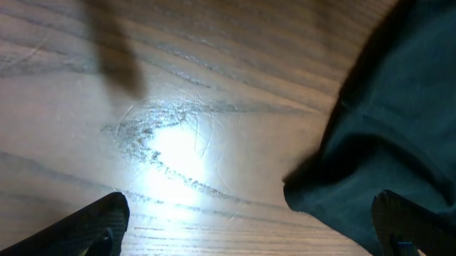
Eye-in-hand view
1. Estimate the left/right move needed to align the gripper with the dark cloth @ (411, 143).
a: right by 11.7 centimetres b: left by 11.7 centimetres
a: right by 11.7 centimetres
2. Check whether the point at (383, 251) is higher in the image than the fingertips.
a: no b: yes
a: no
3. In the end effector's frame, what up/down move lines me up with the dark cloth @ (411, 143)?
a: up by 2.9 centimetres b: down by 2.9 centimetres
b: down by 2.9 centimetres
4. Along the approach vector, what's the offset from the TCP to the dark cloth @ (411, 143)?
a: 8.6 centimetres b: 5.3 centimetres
a: 8.6 centimetres
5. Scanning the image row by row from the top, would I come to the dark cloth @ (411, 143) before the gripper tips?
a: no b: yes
b: yes
